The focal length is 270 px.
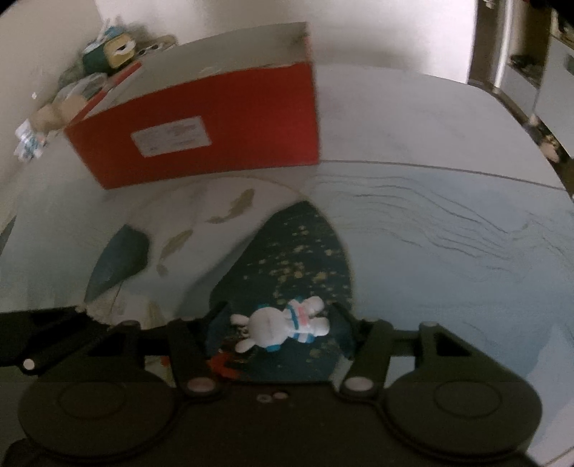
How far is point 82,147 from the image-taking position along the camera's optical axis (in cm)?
22.1

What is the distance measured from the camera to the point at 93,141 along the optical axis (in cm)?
21.4

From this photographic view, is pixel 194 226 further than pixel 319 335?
Yes

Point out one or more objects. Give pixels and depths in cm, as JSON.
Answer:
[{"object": "red dragon", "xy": [222, 363], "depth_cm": 14.8}, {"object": "open red box", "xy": [215, 133], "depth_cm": 21.5}]

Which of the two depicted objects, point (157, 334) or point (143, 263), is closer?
point (157, 334)

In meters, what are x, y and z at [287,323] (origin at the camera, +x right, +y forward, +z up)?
(0.003, 0.147, -0.044)

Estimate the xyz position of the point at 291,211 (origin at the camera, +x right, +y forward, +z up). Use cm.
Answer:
(0.7, 21.8, 2.8)

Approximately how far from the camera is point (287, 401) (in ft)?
0.184

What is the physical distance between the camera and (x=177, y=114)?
0.639 ft

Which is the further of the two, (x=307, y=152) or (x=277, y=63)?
(x=277, y=63)

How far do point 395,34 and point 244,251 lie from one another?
1.076 metres

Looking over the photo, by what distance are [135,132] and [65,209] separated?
7.87 inches

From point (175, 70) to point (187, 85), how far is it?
238mm

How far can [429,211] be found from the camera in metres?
0.198

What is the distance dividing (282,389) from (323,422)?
1.5 cm

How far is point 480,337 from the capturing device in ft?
0.446

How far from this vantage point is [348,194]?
22.0 cm

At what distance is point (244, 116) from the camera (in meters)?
0.199
